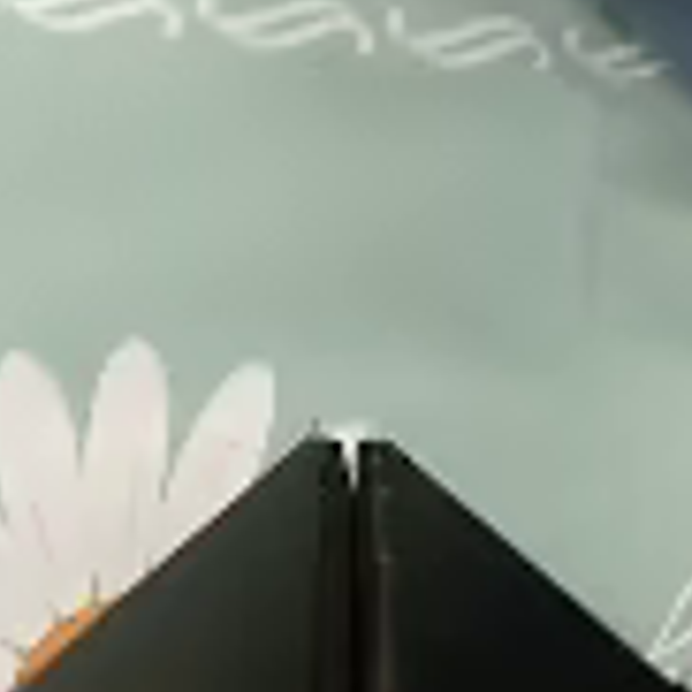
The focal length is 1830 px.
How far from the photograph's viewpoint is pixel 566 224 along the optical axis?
12.90 inches

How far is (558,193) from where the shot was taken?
0.326 meters

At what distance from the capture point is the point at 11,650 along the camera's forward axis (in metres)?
0.295

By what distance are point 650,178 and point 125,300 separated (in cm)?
10.2

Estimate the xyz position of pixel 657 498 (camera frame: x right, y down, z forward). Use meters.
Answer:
(0.058, 0.028, 0.342)

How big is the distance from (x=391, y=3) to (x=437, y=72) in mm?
15

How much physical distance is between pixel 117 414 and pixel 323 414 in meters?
0.036

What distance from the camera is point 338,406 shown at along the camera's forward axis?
0.314 metres

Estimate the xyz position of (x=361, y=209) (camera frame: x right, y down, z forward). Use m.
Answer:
(0.003, -0.023, 0.311)

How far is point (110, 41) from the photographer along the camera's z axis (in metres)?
0.289

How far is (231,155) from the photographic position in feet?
0.985

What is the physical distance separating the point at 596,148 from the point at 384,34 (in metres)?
0.047

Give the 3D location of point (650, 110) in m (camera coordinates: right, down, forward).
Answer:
(0.056, -0.043, 0.332)

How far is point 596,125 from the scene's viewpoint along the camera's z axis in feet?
1.075

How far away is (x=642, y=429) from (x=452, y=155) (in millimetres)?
65

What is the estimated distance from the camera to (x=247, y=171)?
30.2cm

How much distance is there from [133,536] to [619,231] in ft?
0.341

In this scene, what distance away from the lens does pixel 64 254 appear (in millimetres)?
291
